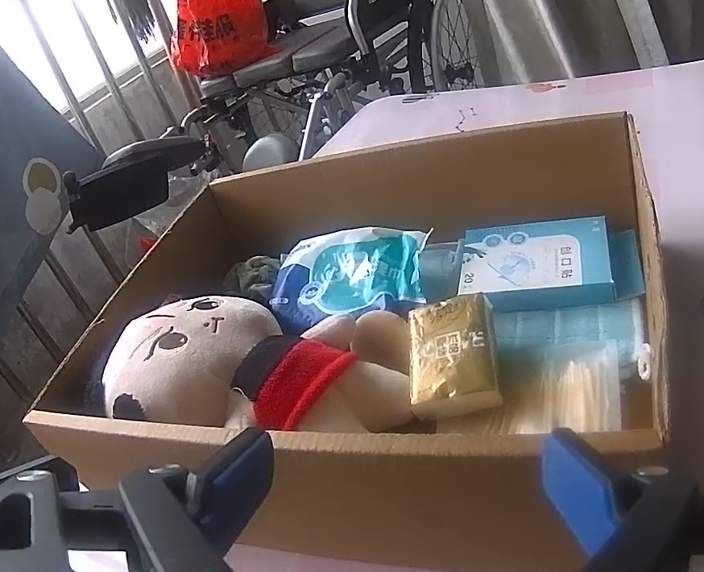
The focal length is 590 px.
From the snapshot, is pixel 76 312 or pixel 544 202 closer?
pixel 544 202

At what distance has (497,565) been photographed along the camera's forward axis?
11.11 inches

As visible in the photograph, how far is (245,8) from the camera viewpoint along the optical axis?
1.325 metres

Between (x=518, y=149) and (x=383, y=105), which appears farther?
(x=383, y=105)

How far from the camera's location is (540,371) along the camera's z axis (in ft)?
1.180

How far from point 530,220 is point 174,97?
1678mm

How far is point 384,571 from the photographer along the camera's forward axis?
318 millimetres

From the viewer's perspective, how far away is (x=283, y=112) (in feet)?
5.046

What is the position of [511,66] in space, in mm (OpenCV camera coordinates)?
(295, -417, 1054)

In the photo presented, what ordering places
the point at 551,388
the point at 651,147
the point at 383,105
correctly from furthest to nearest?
the point at 383,105 → the point at 651,147 → the point at 551,388

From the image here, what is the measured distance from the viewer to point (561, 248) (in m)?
0.414

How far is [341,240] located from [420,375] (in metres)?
0.165

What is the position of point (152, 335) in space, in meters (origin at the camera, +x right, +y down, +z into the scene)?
(-0.142, 0.034, 0.410)

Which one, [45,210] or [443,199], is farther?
[45,210]

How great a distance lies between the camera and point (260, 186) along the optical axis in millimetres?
546

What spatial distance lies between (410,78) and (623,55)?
519mm

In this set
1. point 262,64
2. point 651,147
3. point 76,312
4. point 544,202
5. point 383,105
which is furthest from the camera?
point 76,312

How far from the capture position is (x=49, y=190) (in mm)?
1474

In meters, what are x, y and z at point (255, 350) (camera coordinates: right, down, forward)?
(-0.064, 0.042, 0.396)

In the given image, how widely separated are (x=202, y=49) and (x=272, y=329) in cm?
112.4

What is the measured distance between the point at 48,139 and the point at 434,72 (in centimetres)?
103.4

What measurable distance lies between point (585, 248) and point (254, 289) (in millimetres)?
280

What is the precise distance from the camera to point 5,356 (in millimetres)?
1509
